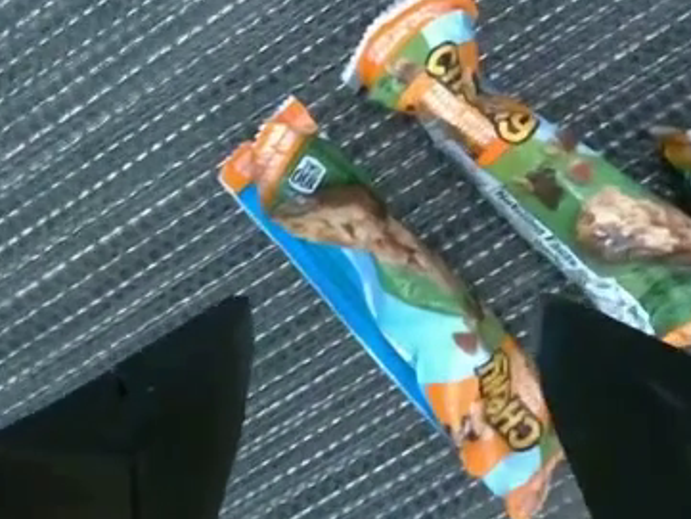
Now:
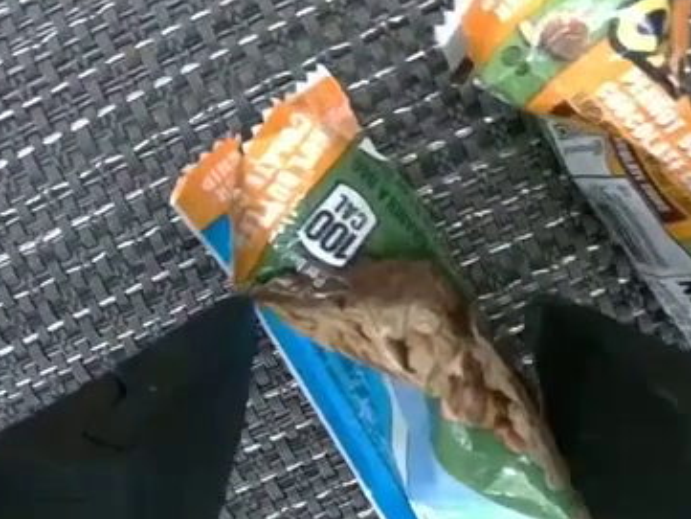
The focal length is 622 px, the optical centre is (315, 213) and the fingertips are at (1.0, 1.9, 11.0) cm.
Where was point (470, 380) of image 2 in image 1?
[388, 240]
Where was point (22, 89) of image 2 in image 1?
[121, 131]
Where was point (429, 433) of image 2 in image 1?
[376, 276]
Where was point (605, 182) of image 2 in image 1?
[446, 143]
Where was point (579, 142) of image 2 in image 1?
[429, 123]
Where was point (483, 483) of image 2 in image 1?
[409, 297]
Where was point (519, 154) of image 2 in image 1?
[408, 134]
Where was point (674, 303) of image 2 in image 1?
[500, 207]
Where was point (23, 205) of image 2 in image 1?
[128, 197]
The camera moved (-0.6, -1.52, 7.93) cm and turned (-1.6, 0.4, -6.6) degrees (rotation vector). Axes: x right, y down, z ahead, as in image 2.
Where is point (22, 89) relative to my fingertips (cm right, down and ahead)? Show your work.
Same point in image 1: (121, 131)
Lens distortion: small
With the camera's turn undone = (121, 131) rotated by (1.6, -0.4, 6.6) degrees = (127, 91)
Parallax in x = 127 - 22 = 105 px
Pixels from centre = 127 - 315 = -188 px
Depth = (focal length · move right - pixels from centre · move ahead) / parallax = (622 · (-0.6) - (-188) · 7.93) / 105 = (-373.2 - (-1490.84)) / 105 = 1117.64 / 105 = 10.6 cm
Right of the camera = (x - centre x) · depth / focal length = (22 - 315) · 10.6 / 622 = -5.0 cm
Down from the camera = (y - centre y) · depth / focal length = (89 - 213) · 10.6 / 622 = -2.1 cm
From the fingertips = (right, down, depth) - fingertips = (-5.0, -2.1, 10.6) - (1.0, 1.9, 11.0) = (-6.0, -4.0, -0.4) cm
Is that point where the fingertips would close? no
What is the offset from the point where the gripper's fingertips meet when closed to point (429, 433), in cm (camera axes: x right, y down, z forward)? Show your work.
Same point in image 1: (376, 276)
Lens distortion: small
With the camera's turn undone = (376, 276) rotated by (1.6, -0.4, 6.6) degrees = (365, 265)
Parallax in y = 265 - 433 = -168 px
Pixels from centre = 265 - 213 = 52 px
Depth = (focal length · move down - pixels from centre · move ahead) / parallax = (622 · (-1.52) - 52 · 7.93) / (-168) = (-945.44 - 412.36) / (-168) = -1357.8 / (-168) = 8.1 cm
Right of the camera = (x - centre x) · depth / focal length = (429 - 315) · 8.1 / 622 = 1.5 cm
Down from the camera = (y - centre y) · depth / focal length = (433 - 213) · 8.1 / 622 = 2.9 cm
From the fingertips = (right, down, depth) - fingertips = (1.5, 2.9, 8.1) - (1.0, 1.9, 11.0) = (0.5, 1.0, -2.9) cm
Is that point where the fingertips would close? maybe
